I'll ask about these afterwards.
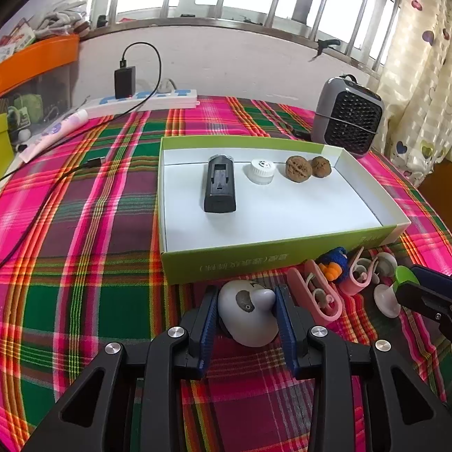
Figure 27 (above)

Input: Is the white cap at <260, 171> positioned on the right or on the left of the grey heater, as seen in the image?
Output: left
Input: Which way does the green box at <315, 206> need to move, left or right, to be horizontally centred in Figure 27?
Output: left
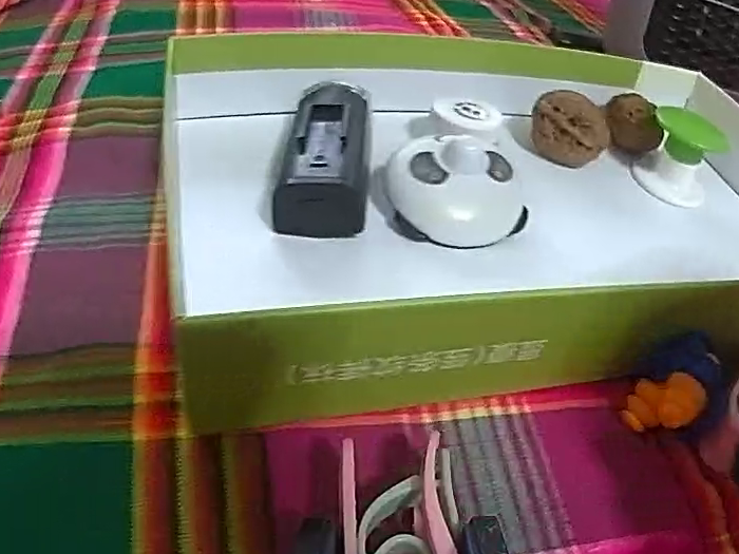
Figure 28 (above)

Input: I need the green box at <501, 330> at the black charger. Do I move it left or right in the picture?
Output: left
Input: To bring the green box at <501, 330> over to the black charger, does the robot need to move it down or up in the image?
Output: up
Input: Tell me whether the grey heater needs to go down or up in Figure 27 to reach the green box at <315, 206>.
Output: down
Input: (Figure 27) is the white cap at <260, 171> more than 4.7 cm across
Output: no
